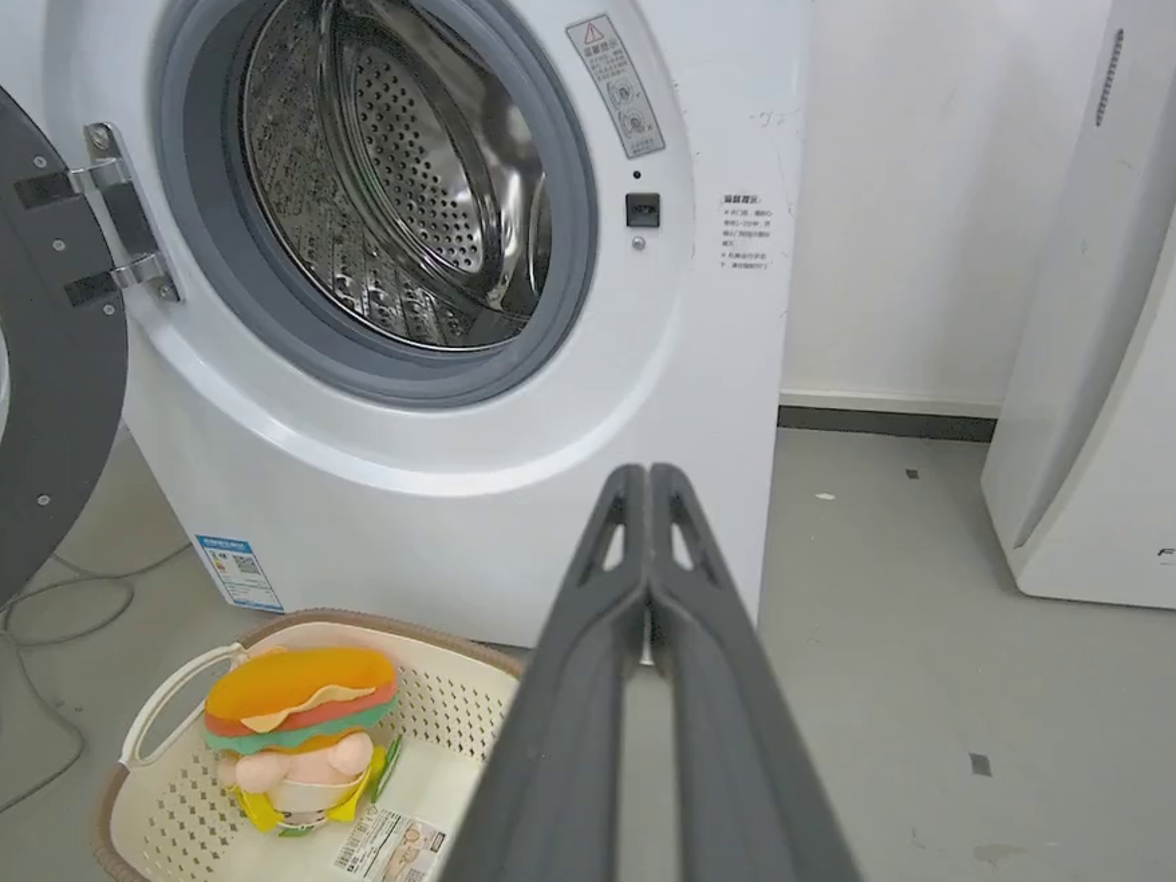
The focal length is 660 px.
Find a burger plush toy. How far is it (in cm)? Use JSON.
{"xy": [295, 704], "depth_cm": 51.1}
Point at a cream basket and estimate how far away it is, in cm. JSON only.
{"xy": [236, 878], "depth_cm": 53.7}
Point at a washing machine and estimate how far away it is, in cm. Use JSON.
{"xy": [354, 220], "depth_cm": 80.5}
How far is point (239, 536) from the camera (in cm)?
68.2
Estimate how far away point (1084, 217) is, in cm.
61.4
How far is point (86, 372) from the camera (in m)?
0.488
